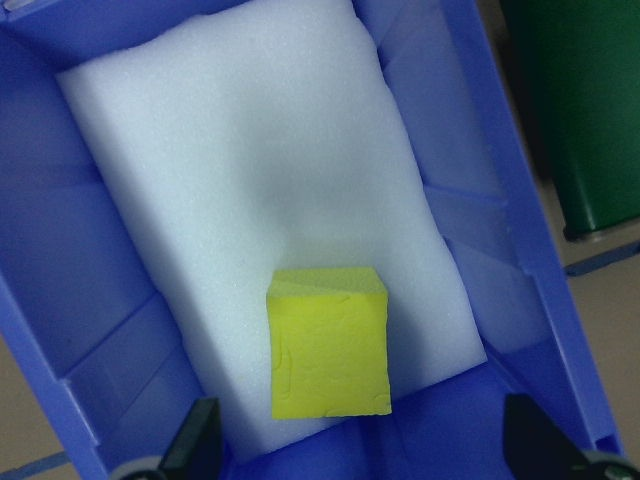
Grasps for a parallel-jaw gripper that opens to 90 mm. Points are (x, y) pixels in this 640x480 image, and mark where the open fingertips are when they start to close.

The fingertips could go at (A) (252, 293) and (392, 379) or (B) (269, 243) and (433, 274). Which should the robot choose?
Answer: A

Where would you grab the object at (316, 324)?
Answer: [[253, 337], [397, 330]]

